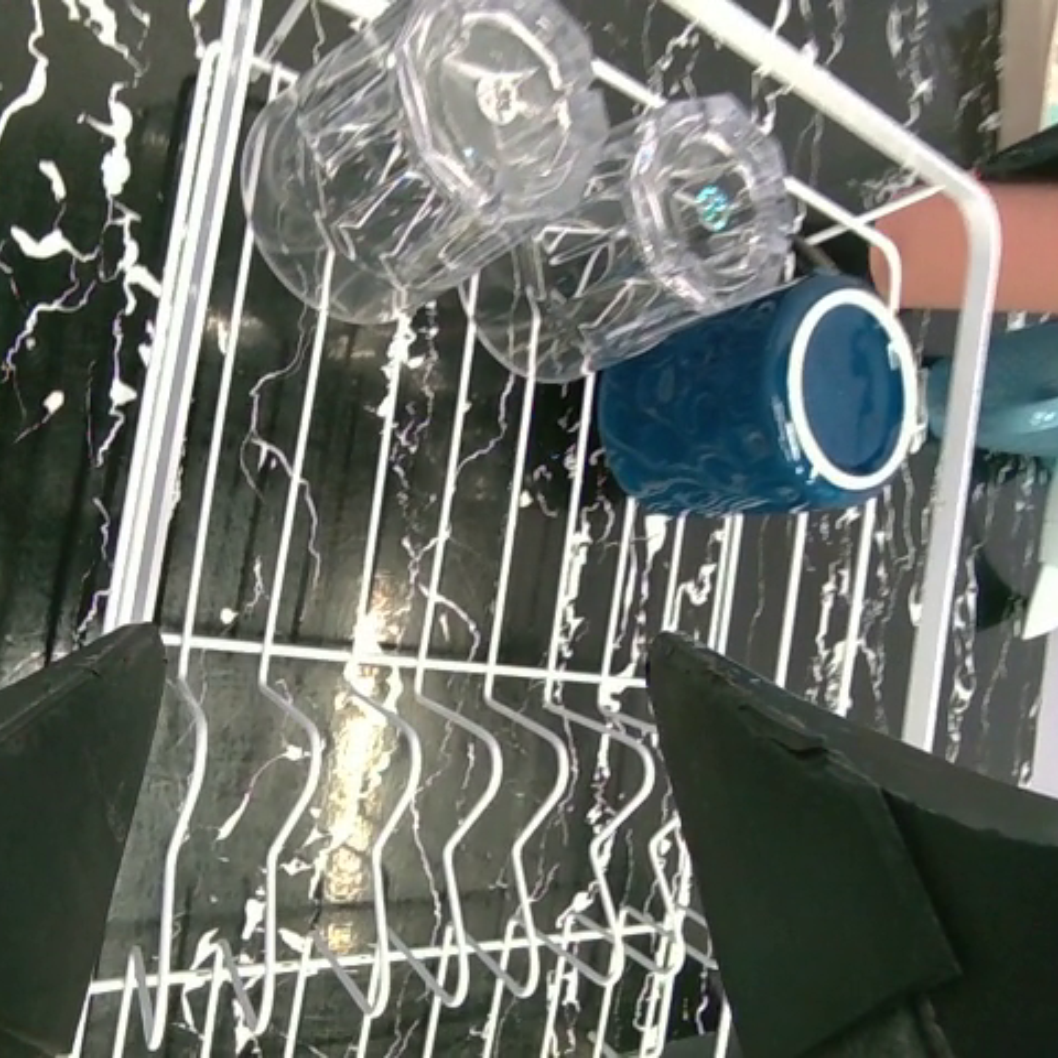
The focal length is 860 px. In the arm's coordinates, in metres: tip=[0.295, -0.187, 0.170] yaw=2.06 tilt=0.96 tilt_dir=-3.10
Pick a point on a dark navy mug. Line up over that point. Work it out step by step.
Dark navy mug: pixel (776, 406)
Spot straight below the gripper: (157, 579)
Error right in the picture ≈ 0.174 m
Error up in the picture ≈ 0.059 m
Picture right, in the arm's axes = (cos(yaw), sin(yaw)) = (cos(2.06), sin(2.06)) = (-0.470, 0.883)
Picture up, in the arm's axes = (-sin(yaw), cos(yaw)) = (-0.883, -0.470)
Move = error right × picture right + error up × picture up = 0.174 × (-0.470, 0.883) + 0.059 × (-0.883, -0.470) = (-0.134, 0.126) m
New position = tip + move = (0.295, -0.187) + (-0.134, 0.126) = (0.161, -0.061) m
Distance to move = √((-0.134)² + 0.126²) = 0.184 m
Already lined up (within 0.02 m)? 0.184 ≥ 0.02, so no
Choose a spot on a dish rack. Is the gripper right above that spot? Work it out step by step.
Dish rack: pixel (605, 942)
Spot straight below the gripper: (157, 579)
Error right in the picture ≈ 0.207 m
Error up in the picture ≈ -0.178 m
Picture right, in the arm's axes = (cos(yaw), sin(yaw)) = (cos(2.06), sin(2.06)) = (-0.470, 0.883)
Picture up, in the arm's axes = (-sin(yaw), cos(yaw)) = (-0.883, -0.470)
Move = error right × picture right + error up × picture up = 0.207 × (-0.470, 0.883) + (-0.178) × (-0.883, -0.470) = (0.060, 0.266) m
New position = tip + move = (0.295, -0.187) + (0.060, 0.266) = (0.355, 0.079) m
Distance to move = √(0.060² + 0.266²) = 0.273 m
Lined up (within 0.02 m)? 0.273 ≥ 0.02, so no
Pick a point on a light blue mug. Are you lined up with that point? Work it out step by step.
Light blue mug: pixel (1050, 402)
Spot straight below the gripper: (157, 579)
Error right in the picture ≈ 0.427 m
Error up in the picture ≈ 0.082 m
Picture right, in the arm's axes = (cos(yaw), sin(yaw)) = (cos(2.06), sin(2.06)) = (-0.470, 0.883)
Picture up, in the arm's axes = (-sin(yaw), cos(yaw)) = (-0.883, -0.470)
Move = error right × picture right + error up × picture up = 0.427 × (-0.470, 0.883) + 0.082 × (-0.883, -0.470) = (-0.273, 0.339) m
New position = tip + move = (0.295, -0.187) + (-0.273, 0.339) = (0.022, 0.152) m
Distance to move = √((-0.273)² + 0.339²) = 0.435 m
Lined up (within 0.02 m)? 0.435 ≥ 0.02, so no
